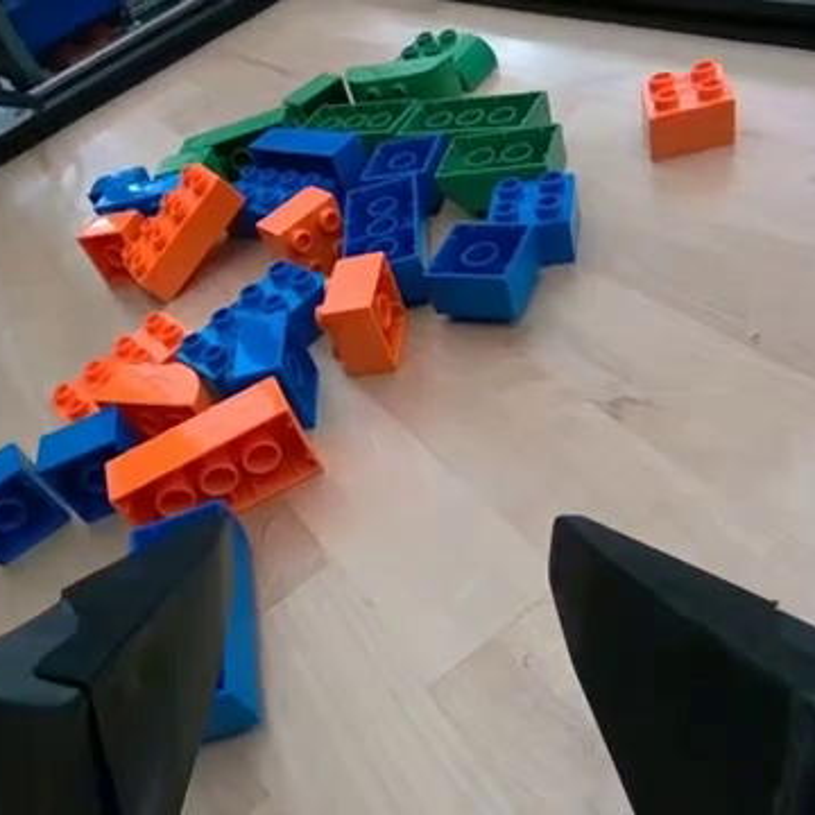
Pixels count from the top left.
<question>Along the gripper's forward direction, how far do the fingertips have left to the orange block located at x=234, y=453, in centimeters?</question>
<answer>It's 12 cm.</answer>
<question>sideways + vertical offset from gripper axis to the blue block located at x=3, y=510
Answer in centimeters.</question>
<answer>It's 13 cm left and 7 cm down.</answer>
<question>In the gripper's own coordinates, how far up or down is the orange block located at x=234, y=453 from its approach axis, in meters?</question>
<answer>Move 0.04 m down.</answer>
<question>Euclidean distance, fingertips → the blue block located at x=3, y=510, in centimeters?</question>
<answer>Distance is 21 cm.</answer>
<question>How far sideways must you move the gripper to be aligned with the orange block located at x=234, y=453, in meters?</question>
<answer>My estimate is 0.04 m left.</answer>
